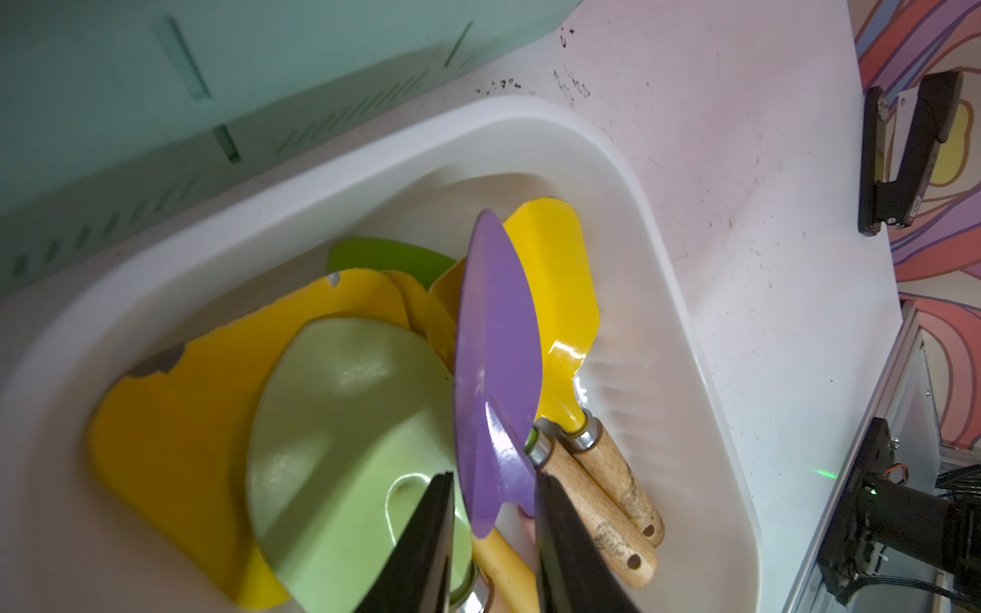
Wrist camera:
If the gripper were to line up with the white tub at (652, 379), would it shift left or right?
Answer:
right
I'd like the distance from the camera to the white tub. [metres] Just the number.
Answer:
0.156
